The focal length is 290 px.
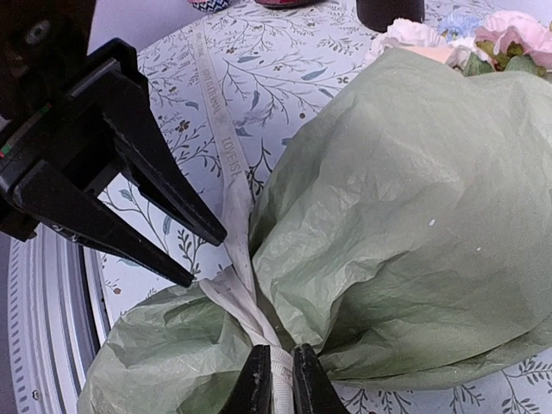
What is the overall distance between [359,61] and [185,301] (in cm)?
30.6

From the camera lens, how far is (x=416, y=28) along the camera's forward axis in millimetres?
174

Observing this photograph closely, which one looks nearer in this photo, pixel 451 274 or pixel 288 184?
pixel 451 274

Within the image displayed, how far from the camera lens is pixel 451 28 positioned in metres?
0.25

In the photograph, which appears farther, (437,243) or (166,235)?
(166,235)

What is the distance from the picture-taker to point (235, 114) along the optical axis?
29.9 cm

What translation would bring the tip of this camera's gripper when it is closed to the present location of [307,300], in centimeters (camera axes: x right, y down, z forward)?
(1.1, -1.3, 2.3)

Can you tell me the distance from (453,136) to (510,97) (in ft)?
0.16

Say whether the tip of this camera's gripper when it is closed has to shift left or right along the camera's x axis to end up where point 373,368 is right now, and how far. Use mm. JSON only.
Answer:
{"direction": "right", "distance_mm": 43}

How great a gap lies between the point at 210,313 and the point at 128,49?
5.24 inches

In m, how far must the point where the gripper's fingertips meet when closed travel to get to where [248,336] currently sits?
0.02

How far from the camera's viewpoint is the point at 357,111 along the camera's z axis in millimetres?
141

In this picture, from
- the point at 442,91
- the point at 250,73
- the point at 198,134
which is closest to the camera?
the point at 442,91

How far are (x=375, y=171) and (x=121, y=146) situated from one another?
11.1 cm

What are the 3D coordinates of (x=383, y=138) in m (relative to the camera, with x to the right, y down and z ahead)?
(0.048, -0.030, 0.126)

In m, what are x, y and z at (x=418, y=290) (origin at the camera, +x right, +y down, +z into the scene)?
(0.058, 0.035, 0.108)

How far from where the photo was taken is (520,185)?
0.319 feet

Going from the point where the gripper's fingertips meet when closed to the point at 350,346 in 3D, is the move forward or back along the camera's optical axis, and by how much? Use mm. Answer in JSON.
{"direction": "forward", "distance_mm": 33}

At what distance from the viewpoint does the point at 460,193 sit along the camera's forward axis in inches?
3.97

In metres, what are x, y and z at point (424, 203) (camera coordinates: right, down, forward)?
(0.057, 0.000, 0.105)

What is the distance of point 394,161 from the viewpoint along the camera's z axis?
119 mm

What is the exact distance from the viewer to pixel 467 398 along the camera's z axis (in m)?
0.12

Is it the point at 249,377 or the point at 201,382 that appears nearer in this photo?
the point at 249,377

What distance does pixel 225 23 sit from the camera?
46.3 cm

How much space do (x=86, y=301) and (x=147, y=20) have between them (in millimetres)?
588

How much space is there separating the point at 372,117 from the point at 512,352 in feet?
0.48

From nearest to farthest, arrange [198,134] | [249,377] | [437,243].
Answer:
[249,377] → [437,243] → [198,134]
